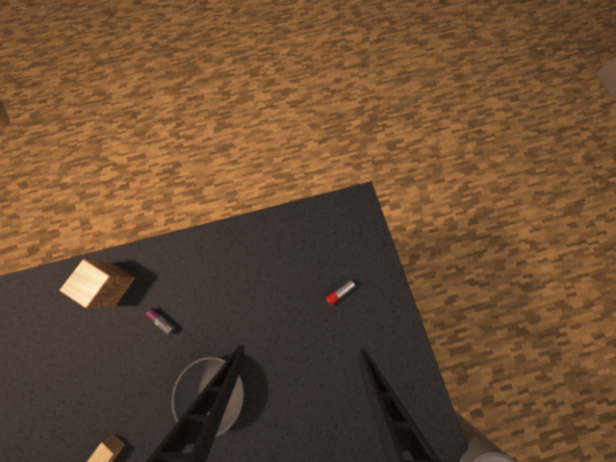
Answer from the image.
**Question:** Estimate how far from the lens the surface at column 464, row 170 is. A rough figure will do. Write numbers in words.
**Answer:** One hundred twelve centimetres.

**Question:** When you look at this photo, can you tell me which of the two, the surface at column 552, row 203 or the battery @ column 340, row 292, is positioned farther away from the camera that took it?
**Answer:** The surface at column 552, row 203.

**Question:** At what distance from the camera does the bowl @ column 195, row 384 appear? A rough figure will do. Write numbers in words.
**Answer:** Thirty-five centimetres.

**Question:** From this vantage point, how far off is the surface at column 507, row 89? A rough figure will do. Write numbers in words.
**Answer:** One hundred twenty-three centimetres.

